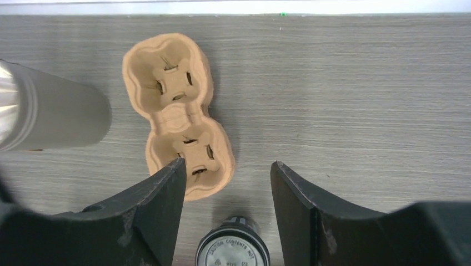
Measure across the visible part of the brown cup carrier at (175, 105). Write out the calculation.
Real span: about 21.6 cm
Edge pixels: (156, 36), (201, 197)
Span in the image = sqrt((201 - 156)^2 + (197 - 36)^2) = 167 px
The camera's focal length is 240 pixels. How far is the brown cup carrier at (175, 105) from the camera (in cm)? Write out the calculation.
Distance = focal length * real span / span in the image = 240 * 21.6 / 167 = 31.0 cm
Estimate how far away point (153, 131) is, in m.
0.309
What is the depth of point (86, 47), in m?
0.406
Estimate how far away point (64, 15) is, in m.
0.412
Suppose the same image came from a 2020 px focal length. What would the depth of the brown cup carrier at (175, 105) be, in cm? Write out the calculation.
Distance = focal length * real span / span in the image = 2020 * 21.6 / 167 = 261.3 cm
